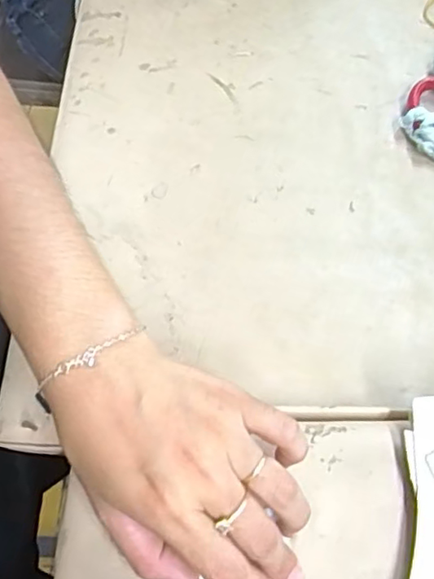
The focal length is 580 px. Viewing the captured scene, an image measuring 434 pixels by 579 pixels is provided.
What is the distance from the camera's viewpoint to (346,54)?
0.467 meters

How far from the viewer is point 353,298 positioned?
38.2cm

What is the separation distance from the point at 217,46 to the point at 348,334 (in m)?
0.265

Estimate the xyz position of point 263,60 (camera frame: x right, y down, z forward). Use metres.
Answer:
(0.038, -0.186, 0.466)

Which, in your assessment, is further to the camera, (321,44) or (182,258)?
(321,44)

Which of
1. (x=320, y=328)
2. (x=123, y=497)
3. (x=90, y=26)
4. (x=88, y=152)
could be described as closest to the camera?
(x=123, y=497)

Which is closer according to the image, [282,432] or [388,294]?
[282,432]

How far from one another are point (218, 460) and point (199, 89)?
309 millimetres

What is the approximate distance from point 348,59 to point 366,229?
0.159 meters

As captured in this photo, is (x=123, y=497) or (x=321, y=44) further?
(x=321, y=44)

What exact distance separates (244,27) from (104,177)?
180mm

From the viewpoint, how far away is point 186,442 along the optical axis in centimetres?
25.5

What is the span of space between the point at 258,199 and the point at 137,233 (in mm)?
89

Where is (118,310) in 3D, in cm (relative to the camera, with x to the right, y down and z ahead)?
(-4.7, 1.0, 28.7)

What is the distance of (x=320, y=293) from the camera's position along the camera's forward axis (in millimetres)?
386

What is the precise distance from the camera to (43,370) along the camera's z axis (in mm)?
275

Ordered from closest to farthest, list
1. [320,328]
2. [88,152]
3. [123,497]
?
[123,497] < [320,328] < [88,152]

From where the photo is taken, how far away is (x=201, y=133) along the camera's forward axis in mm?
439

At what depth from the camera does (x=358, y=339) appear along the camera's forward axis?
14.59 inches

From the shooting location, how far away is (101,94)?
46.1 centimetres

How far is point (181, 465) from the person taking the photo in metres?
0.249

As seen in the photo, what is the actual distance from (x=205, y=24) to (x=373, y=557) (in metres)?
0.418

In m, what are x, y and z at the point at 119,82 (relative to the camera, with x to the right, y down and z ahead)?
(-0.076, -0.164, 0.465)
